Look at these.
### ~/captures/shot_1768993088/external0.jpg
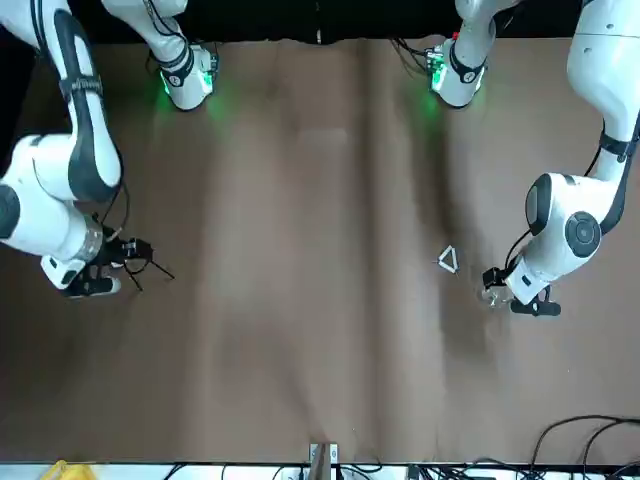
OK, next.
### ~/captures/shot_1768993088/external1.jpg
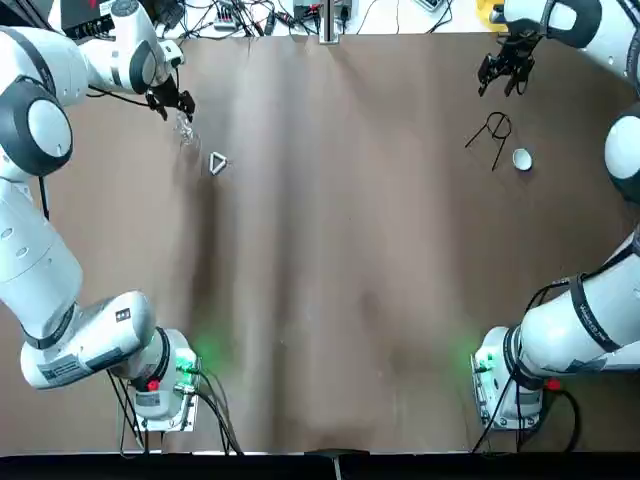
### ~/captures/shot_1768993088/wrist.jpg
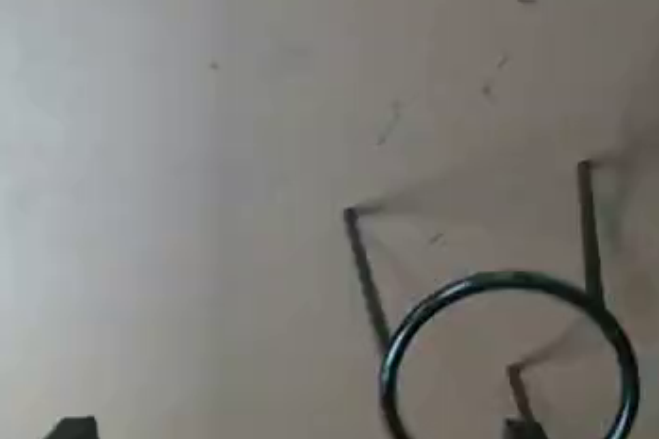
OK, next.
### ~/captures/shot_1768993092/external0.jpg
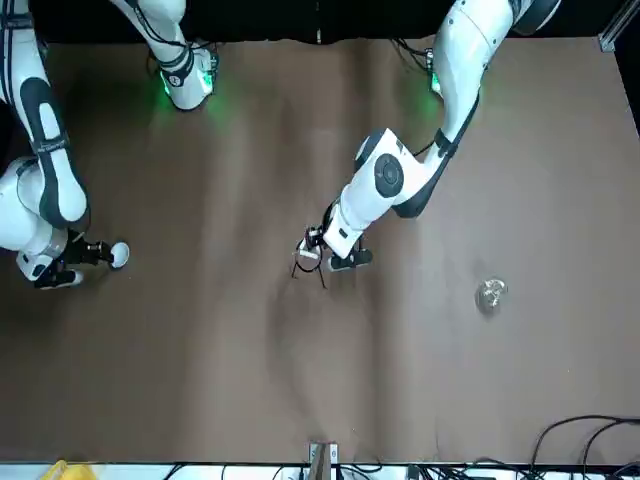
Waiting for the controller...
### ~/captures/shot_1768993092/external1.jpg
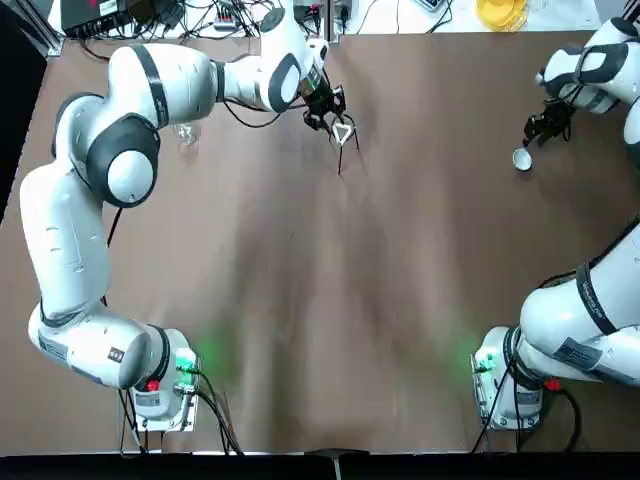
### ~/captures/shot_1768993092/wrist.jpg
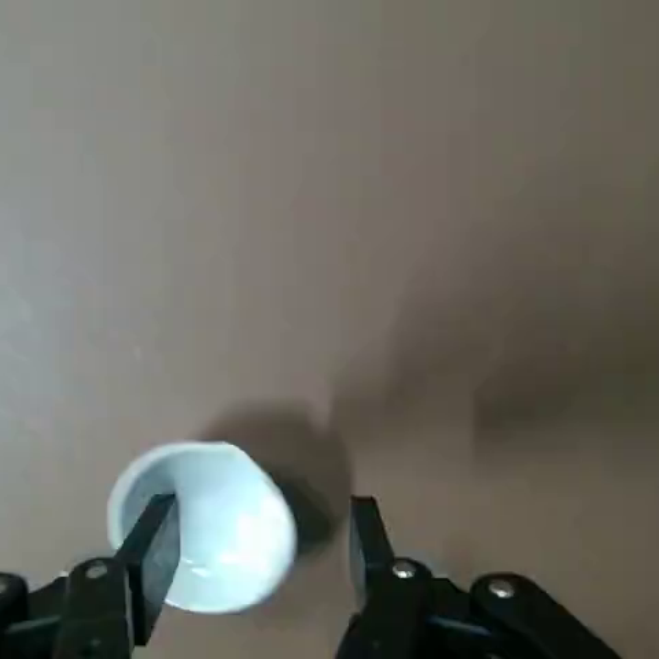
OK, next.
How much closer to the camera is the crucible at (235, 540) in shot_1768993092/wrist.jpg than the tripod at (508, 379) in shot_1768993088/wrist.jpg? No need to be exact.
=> 6 inches.
